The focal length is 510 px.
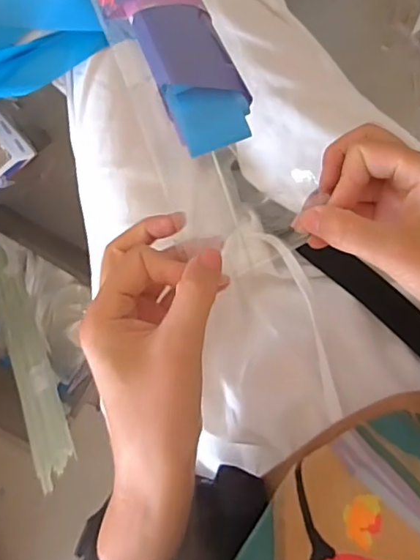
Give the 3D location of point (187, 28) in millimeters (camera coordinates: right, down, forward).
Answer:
(-16, -169, 311)

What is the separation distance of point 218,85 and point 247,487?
24.3cm

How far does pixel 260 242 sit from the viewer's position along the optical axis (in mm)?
430

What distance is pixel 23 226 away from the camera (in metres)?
0.97

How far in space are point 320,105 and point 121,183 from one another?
7.34 inches

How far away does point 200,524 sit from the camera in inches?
12.93

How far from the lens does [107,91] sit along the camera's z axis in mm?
461

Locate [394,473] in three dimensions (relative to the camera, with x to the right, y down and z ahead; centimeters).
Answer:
(9.3, 8.9, 28.0)

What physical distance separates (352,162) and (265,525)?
0.616 feet

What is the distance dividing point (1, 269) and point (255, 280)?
60.3 centimetres

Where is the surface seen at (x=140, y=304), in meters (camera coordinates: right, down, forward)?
(-0.039, 0.009, 0.308)

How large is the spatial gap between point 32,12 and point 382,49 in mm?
700

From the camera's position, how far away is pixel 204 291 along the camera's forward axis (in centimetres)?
27.3

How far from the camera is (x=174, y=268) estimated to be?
0.942ft

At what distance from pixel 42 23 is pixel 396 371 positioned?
1.447 ft

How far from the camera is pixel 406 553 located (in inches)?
10.27

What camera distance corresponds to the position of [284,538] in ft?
0.94

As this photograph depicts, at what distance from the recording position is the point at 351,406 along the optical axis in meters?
0.34
